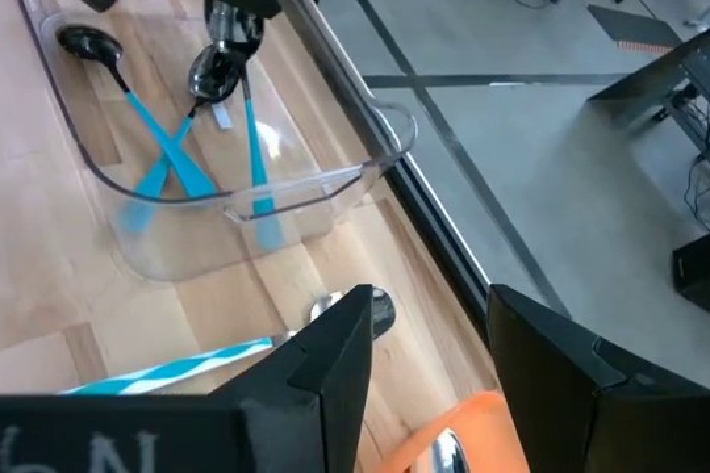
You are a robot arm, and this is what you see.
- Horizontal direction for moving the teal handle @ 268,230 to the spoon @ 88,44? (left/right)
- left
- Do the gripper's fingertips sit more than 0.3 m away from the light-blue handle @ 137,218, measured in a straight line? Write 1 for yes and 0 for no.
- 0
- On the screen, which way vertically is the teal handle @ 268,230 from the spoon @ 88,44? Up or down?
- down
